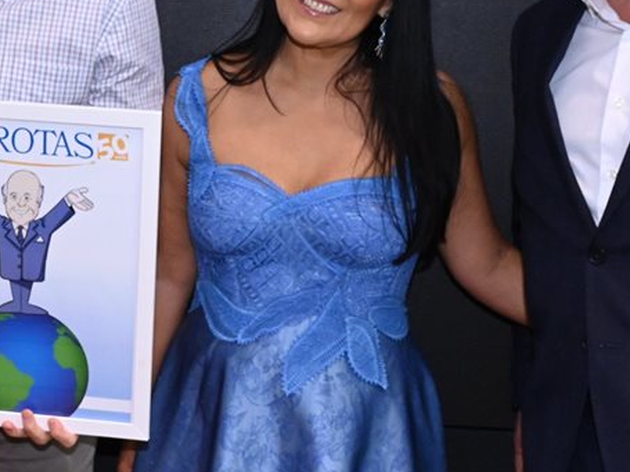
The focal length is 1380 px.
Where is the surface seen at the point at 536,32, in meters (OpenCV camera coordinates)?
(0.37, -0.34, 2.36)

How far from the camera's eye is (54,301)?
217 cm

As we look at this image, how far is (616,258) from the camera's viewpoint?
2088 mm

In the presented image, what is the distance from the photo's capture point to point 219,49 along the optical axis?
271 centimetres

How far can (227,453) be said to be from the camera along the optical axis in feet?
7.43

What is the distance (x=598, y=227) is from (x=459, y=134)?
0.38m

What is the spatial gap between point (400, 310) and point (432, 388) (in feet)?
0.51

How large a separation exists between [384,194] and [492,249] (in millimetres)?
313

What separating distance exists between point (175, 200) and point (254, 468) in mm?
488

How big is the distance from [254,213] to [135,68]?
40cm

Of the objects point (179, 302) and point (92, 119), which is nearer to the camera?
point (92, 119)

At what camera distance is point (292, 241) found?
2.27m

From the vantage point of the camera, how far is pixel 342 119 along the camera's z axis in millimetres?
2357

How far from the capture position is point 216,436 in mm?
2279

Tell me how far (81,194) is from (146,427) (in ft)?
1.27

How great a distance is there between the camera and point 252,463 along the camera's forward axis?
7.43ft

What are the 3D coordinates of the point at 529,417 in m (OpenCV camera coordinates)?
(0.34, 0.29, 2.28)

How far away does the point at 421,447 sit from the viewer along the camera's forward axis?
93.6 inches

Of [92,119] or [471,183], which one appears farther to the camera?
[471,183]

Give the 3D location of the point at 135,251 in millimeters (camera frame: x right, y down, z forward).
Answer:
(-282, 24, 2147)
